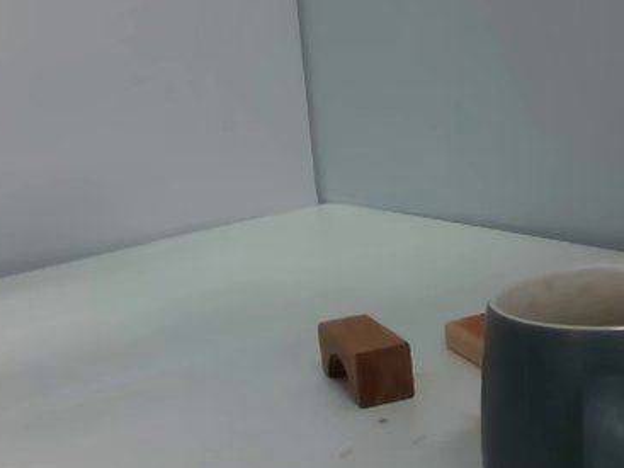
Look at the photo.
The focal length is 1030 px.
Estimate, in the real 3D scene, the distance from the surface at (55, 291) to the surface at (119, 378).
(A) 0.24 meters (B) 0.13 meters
(A)

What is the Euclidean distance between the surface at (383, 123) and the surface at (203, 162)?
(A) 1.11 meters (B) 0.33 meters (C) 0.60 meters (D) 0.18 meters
(D)

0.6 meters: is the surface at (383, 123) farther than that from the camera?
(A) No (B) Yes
(B)

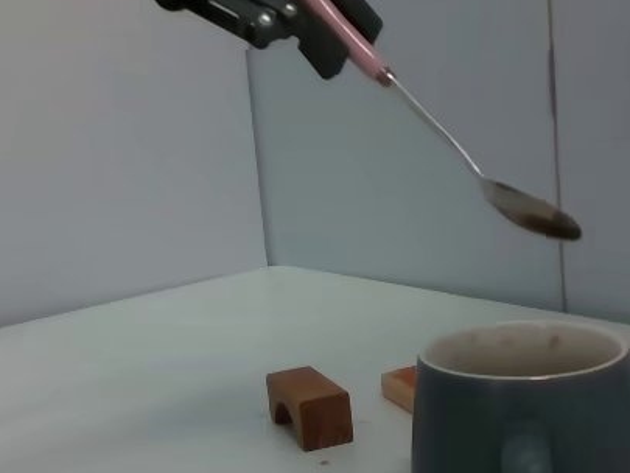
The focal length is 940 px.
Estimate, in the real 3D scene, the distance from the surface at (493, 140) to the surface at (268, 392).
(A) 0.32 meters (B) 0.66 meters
(A)

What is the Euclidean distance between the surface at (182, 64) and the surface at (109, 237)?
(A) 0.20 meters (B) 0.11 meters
(A)

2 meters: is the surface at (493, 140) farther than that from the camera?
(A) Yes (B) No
(B)

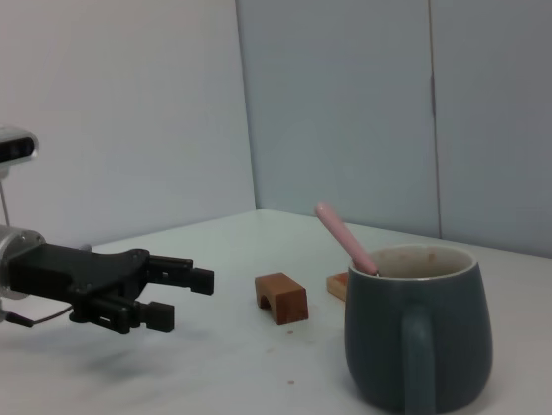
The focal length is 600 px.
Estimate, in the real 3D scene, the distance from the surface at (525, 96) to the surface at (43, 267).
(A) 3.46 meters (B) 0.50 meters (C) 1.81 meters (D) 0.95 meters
(B)

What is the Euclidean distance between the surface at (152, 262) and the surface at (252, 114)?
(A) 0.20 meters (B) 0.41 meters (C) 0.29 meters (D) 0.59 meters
(D)

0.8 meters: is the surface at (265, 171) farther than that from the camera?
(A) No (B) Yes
(B)

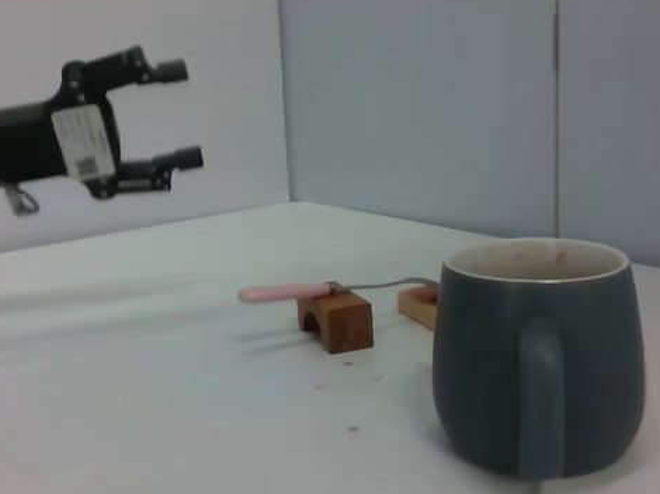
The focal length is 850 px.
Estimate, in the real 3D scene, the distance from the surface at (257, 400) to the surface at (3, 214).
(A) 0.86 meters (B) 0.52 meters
(B)

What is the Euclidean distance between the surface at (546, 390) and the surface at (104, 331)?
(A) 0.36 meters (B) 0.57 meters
(A)

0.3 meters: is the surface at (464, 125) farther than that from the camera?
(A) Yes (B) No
(A)

